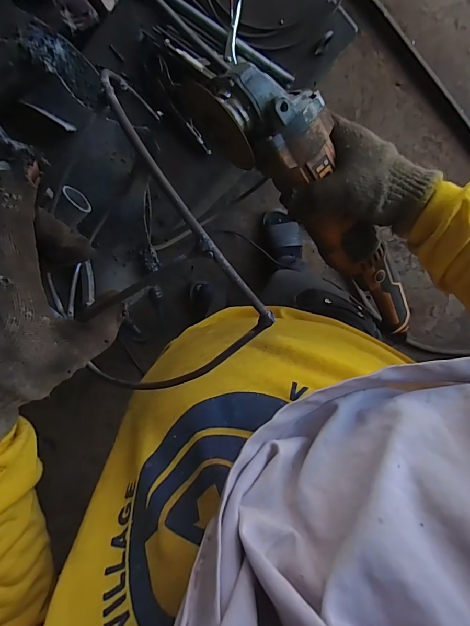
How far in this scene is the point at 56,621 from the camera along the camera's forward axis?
0.203 m

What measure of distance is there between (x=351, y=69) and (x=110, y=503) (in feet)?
3.995

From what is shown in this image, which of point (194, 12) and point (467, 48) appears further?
point (467, 48)

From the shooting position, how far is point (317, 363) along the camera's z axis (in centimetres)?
28.2

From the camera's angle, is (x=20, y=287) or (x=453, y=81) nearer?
(x=20, y=287)

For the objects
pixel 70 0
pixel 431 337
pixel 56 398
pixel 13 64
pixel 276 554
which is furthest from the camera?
pixel 56 398

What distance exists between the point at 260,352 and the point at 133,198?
20.9cm

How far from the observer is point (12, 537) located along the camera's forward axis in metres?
0.253

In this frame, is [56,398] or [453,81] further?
[56,398]

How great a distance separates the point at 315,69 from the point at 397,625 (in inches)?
28.07

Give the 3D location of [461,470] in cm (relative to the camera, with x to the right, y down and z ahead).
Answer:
(10.8, 7.5, 18.1)

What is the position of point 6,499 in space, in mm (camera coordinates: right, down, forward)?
(-150, 123, 245)

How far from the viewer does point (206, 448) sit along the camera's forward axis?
24.2cm

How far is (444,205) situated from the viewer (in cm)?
31.3

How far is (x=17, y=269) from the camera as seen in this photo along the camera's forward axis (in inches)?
8.48

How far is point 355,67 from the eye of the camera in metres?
1.038

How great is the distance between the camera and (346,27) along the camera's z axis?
22.58 inches

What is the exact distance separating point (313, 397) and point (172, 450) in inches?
4.22

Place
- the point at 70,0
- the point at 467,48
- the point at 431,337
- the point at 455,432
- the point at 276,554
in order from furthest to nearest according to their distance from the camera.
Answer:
the point at 431,337
the point at 467,48
the point at 70,0
the point at 455,432
the point at 276,554

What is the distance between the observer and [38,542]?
27.5cm

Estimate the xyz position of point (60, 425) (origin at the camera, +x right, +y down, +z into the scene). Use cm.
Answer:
(-67.4, 43.2, 143.4)

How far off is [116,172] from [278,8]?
0.450m

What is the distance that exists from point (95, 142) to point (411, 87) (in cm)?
103.4
